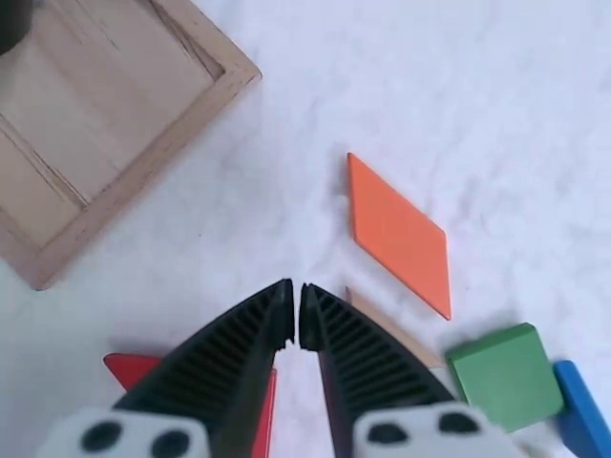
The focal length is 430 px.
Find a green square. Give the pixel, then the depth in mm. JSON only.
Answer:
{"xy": [506, 375], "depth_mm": 165}

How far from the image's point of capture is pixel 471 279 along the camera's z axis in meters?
0.174

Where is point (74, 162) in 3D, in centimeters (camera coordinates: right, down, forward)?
(-9.5, -2.7, 17.2)

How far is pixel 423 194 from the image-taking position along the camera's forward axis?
173 millimetres

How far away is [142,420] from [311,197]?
0.113m

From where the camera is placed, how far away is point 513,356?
16.5 cm

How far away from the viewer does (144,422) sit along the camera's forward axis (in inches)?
2.90

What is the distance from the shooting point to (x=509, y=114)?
173mm

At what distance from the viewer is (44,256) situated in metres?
0.173

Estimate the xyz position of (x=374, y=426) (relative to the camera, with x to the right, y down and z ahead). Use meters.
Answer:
(0.010, 0.034, 0.074)

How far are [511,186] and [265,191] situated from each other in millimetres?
99

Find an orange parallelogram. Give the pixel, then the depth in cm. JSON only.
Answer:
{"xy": [400, 234], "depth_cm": 16.6}

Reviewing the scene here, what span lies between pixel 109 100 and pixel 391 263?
0.129 m

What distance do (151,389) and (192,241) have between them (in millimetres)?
93

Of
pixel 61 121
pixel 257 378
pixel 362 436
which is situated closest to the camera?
pixel 362 436

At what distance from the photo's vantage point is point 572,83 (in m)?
0.173

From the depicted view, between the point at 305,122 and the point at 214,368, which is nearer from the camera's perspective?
the point at 214,368

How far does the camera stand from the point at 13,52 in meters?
0.171

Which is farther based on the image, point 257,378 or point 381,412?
point 257,378
